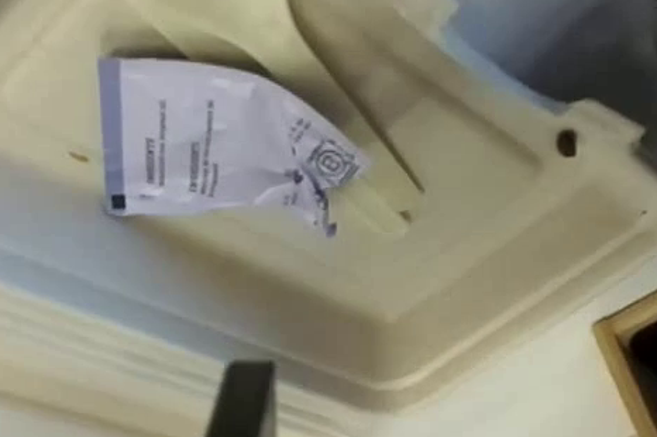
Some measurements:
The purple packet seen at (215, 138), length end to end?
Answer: 0.073 metres
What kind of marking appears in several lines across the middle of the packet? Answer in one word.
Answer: text
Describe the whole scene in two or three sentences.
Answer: A crumpled, pale lavender packet with printing on it lies on a beige molded container, beside a pale strip-like piece. A dark finger-like part pokes in from the bottom edge, and the corner of a brown frame-like object shows at the lower right. The picture is somewhat blurry.
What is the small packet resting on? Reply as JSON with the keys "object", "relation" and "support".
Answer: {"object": "packet", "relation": "on", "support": "beige container"}
